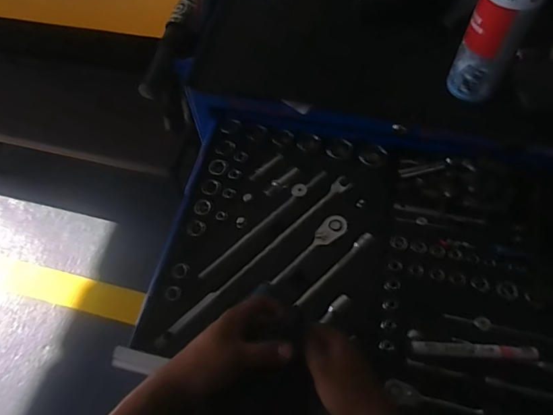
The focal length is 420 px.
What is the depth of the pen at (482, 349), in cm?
50.0
